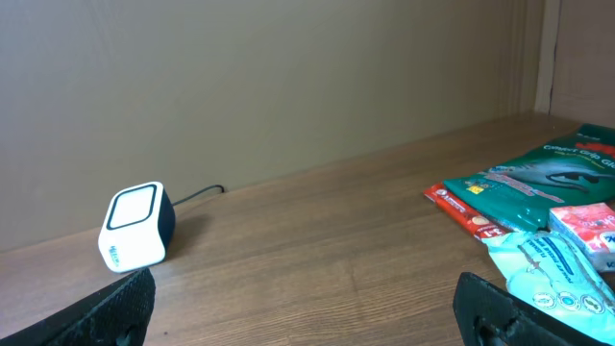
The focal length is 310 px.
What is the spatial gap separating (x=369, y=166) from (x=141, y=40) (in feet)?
1.480

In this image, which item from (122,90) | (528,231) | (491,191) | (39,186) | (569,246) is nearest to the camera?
(569,246)

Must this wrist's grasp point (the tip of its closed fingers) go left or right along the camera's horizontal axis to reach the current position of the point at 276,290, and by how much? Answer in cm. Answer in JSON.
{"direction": "left", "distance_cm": 3.3}

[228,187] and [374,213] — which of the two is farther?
[228,187]

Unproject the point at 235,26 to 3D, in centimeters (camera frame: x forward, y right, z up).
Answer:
(52.2, -11.6, 24.4)

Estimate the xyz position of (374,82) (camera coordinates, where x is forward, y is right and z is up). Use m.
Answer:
(0.594, 0.133, 0.171)

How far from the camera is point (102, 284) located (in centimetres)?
44.4

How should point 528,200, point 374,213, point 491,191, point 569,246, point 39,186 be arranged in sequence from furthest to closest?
1. point 39,186
2. point 374,213
3. point 491,191
4. point 528,200
5. point 569,246

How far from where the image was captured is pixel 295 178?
625mm

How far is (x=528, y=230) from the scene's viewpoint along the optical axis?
0.338 m

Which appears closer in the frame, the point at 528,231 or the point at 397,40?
the point at 528,231

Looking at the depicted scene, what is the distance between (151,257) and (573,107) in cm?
79.2

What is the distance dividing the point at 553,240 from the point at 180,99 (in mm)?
562

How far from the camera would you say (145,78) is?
533mm

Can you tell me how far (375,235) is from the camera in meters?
0.409

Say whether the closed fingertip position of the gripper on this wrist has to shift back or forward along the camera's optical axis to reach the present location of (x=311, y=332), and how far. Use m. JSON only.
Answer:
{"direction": "forward", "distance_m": 0.205}

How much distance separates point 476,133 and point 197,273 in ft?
1.875

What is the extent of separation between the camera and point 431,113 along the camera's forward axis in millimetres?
638

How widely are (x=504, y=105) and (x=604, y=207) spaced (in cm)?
39.4

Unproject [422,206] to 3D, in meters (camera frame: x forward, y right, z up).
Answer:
(0.445, 0.168, -0.049)

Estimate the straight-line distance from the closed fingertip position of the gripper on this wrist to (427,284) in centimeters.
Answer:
27.1

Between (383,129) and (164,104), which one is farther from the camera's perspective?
(383,129)

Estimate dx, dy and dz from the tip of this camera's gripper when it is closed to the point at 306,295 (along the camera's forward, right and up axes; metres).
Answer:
(0.248, 0.002, -0.102)

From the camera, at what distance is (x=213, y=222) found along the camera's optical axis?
0.537 meters

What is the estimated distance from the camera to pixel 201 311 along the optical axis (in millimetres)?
356

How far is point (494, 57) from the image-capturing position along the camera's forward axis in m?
0.610

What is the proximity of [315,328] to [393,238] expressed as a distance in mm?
153
